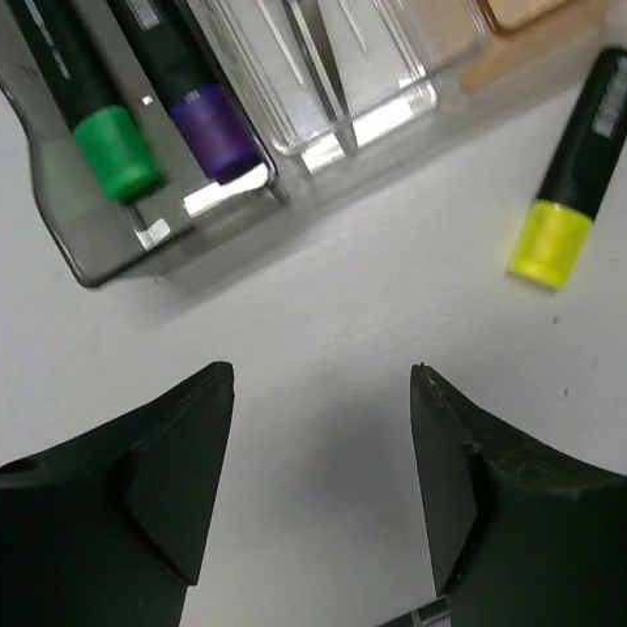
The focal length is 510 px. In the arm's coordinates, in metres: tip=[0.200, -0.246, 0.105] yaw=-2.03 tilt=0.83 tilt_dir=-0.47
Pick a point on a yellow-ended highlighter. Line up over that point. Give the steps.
Yellow-ended highlighter: pixel (570, 199)
Where the gripper would land: (324, 343)
Offset right in the picture ~ 0.104 m
Offset up in the picture ~ 0.064 m
Picture right, in the arm's axes = (cos(yaw), sin(yaw)) = (cos(-2.03), sin(-2.03)) = (-0.443, -0.896)
Picture up, in the arm's axes = (-sin(yaw), cos(yaw)) = (0.896, -0.443)
Move = offset right * picture right + offset up * picture up = 0.104 * (-0.443, -0.896) + 0.064 * (0.896, -0.443) = (0.011, -0.122) m
Goal = tip + move = (0.200, -0.246) + (0.011, -0.122) = (0.211, -0.368) m
Distance to move = sqrt(0.011**2 + (-0.122)**2) = 0.122 m
Lined up before the move (within 0.02 m)? 0.122 >= 0.02, so no
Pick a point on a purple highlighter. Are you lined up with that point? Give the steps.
Purple highlighter: pixel (192, 94)
Where the gripper would land: (324, 343)
Offset right in the picture ~ -0.055 m
Offset up in the picture ~ 0.107 m
Picture right, in the arm's axes = (cos(yaw), sin(yaw)) = (cos(-2.03), sin(-2.03)) = (-0.443, -0.896)
Picture up, in the arm's axes = (-sin(yaw), cos(yaw)) = (0.896, -0.443)
Move = offset right * picture right + offset up * picture up = -0.055 * (-0.443, -0.896) + 0.107 * (0.896, -0.443) = (0.120, 0.002) m
Goal = tip + move = (0.200, -0.246) + (0.120, 0.002) = (0.320, -0.244) m
Distance to move = sqrt(0.120**2 + 0.002**2) = 0.120 m
Lined up (within 0.02 m)? 0.120 >= 0.02, so no
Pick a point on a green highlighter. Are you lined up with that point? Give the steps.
Green highlighter: pixel (76, 75)
Where the gripper would land: (324, 343)
Offset right in the picture ~ -0.106 m
Offset up in the picture ~ 0.116 m
Picture right, in the arm's axes = (cos(yaw), sin(yaw)) = (cos(-2.03), sin(-2.03)) = (-0.443, -0.896)
Picture up, in the arm's axes = (-sin(yaw), cos(yaw)) = (0.896, -0.443)
Move = offset right * picture right + offset up * picture up = -0.106 * (-0.443, -0.896) + 0.116 * (0.896, -0.443) = (0.151, 0.044) m
Goal = tip + move = (0.200, -0.246) + (0.151, 0.044) = (0.351, -0.202) m
Distance to move = sqrt(0.151**2 + 0.044**2) = 0.157 m
Lined up (within 0.02 m)? 0.157 >= 0.02, so no
